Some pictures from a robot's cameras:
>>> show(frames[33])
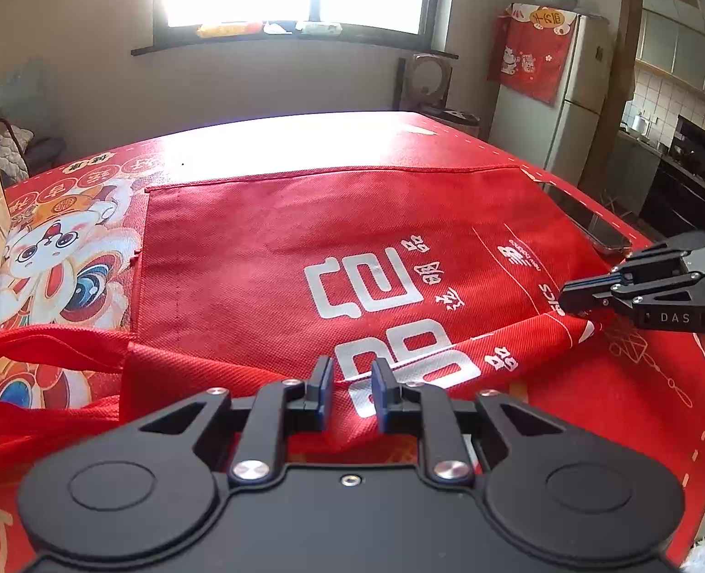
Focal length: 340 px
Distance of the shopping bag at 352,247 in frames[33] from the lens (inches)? 9.5 inches
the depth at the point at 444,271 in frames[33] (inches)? 9.4 inches
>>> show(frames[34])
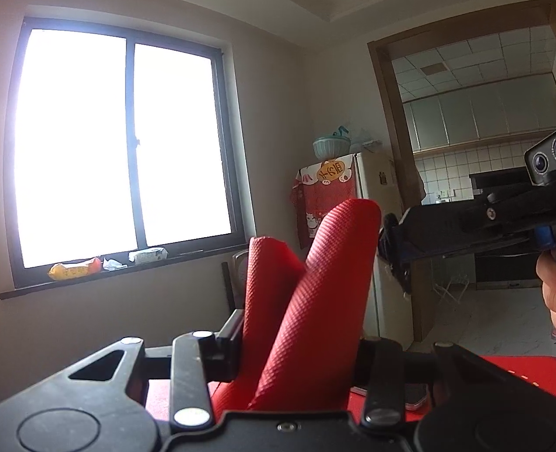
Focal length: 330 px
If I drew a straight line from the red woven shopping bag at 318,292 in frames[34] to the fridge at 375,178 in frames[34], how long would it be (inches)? 83.9 inches
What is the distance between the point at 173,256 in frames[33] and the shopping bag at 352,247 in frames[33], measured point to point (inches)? 4.9 inches
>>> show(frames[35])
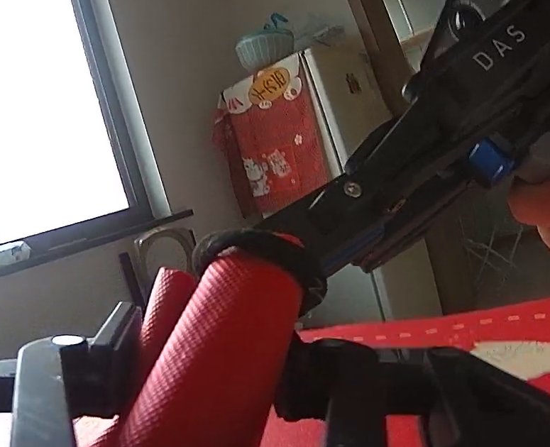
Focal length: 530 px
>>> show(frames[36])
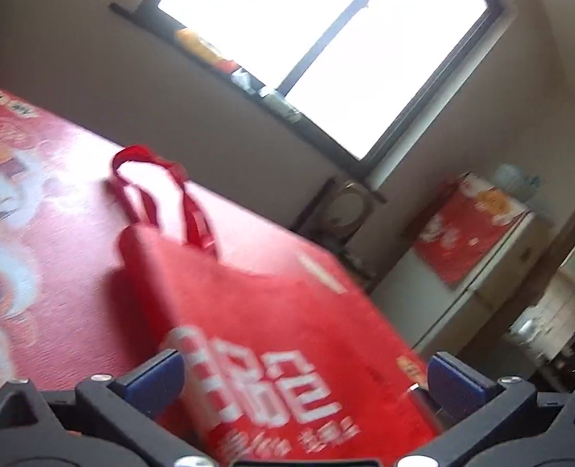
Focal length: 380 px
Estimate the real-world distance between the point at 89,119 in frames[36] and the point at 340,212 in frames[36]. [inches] 45.9 inches
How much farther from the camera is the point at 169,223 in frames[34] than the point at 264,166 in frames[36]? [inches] 18.3 inches
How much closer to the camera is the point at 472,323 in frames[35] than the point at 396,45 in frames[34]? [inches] 77.4 inches
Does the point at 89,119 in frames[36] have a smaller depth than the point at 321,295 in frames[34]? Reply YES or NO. NO
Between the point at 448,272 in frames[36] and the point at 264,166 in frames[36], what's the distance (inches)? 42.0 inches
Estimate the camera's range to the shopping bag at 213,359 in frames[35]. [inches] 4.0 inches
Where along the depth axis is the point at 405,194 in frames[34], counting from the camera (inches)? 91.5 inches
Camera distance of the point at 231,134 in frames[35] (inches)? 92.4 inches
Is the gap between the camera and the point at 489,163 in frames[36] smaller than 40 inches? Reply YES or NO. NO
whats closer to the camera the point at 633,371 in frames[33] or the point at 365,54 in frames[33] the point at 633,371 in frames[33]
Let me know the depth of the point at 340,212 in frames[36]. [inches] 70.7 inches
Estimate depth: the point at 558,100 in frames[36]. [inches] 85.5 inches
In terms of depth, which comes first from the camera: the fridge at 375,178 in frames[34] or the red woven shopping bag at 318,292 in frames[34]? the red woven shopping bag
